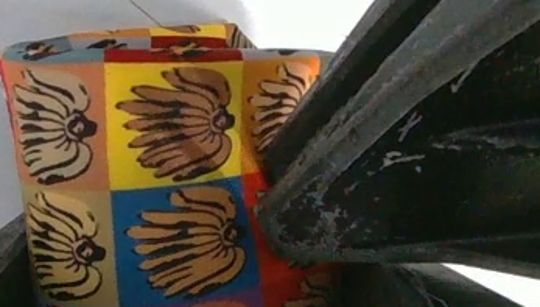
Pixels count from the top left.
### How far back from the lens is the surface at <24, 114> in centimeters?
The depth is 10.4 centimetres.

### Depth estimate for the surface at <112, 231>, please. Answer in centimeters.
Around 10.4 centimetres.

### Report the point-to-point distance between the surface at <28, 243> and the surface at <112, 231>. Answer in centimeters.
About 1.7 centimetres apart.

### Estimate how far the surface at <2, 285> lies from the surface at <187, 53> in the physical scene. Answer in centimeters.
I get 4.5 centimetres.

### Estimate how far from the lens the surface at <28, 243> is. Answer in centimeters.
I'd say 10.9 centimetres.

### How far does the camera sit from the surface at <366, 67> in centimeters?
About 9.0 centimetres from the camera.

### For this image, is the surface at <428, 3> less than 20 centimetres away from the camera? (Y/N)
Y

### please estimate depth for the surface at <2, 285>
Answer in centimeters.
Close to 9.7 centimetres.

